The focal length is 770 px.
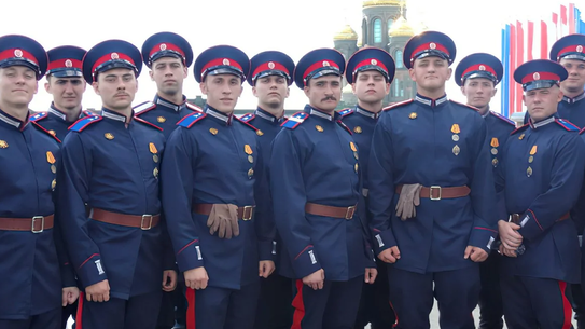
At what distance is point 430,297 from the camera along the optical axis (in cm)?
503

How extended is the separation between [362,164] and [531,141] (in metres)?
1.17

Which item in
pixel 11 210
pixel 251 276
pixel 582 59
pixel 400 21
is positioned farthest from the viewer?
pixel 400 21

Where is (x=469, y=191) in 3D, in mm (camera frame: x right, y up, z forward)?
(1165, -177, 5047)

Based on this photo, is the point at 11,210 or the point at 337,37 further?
the point at 337,37

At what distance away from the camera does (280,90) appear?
17.7 ft

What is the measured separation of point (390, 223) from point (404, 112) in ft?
2.45

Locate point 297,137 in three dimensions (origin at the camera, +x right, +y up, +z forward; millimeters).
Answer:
(36, 167, 4846)

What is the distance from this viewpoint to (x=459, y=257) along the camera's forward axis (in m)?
4.89

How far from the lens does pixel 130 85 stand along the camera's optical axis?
15.2ft

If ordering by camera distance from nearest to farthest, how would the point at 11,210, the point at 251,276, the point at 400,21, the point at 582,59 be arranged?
the point at 11,210 < the point at 251,276 < the point at 582,59 < the point at 400,21

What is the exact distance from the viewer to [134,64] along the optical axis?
472cm

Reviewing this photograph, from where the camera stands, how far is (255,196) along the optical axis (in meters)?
4.97

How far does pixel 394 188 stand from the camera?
514 cm

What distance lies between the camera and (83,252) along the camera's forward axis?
4239 millimetres

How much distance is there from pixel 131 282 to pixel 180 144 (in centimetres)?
84

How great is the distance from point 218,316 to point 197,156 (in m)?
0.95

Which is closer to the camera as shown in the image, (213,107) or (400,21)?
(213,107)

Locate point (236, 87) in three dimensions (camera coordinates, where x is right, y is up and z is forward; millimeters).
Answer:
(-351, 481, 4947)

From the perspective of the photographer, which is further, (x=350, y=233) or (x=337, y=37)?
(x=337, y=37)

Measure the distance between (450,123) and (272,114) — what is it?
1261 mm

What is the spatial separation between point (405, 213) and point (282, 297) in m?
1.10

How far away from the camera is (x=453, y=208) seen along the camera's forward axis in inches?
195
